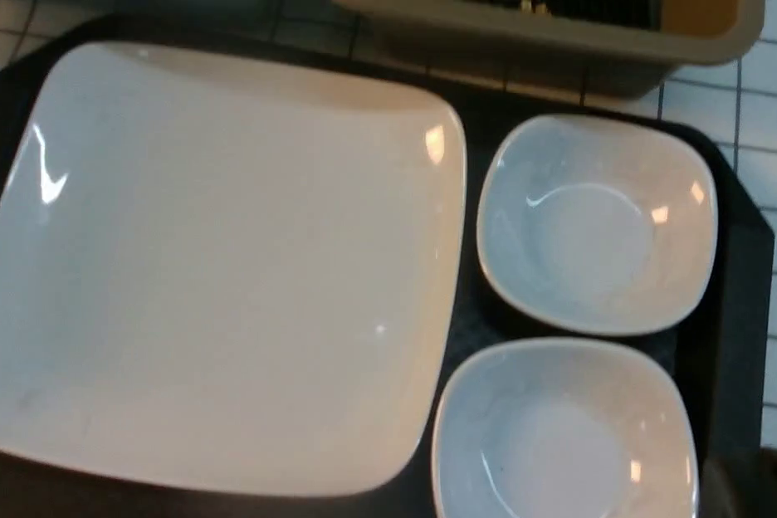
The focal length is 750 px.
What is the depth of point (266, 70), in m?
0.433
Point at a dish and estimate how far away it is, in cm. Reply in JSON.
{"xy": [597, 212], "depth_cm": 43.4}
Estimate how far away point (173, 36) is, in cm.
43.8
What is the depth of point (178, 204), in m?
0.414
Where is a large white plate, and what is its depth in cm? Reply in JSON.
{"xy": [202, 329], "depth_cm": 39.6}
